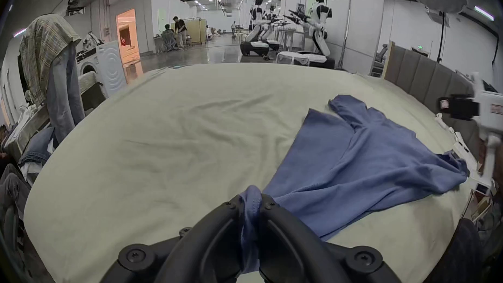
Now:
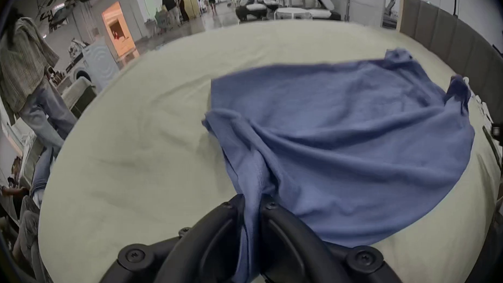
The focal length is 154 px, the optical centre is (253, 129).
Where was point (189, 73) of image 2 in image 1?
[216, 96]
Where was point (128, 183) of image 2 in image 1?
[171, 165]
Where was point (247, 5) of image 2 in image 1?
[251, 42]
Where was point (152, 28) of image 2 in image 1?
[159, 44]
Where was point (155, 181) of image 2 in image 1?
[201, 164]
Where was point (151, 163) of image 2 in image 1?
[196, 152]
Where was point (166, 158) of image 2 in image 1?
[210, 150]
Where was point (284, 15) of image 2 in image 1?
[285, 58]
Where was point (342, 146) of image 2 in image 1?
[328, 152]
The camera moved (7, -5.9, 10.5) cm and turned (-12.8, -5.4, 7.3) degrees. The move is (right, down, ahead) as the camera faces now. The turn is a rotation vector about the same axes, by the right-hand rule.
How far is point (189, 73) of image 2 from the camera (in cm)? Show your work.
In image 1: (216, 96)
Lens distortion: too large to triangulate
Depth by eye ~ 36.4 cm
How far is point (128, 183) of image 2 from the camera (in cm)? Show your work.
In image 1: (171, 165)
Lens distortion: too large to triangulate
Depth by eye ~ 17.4 cm
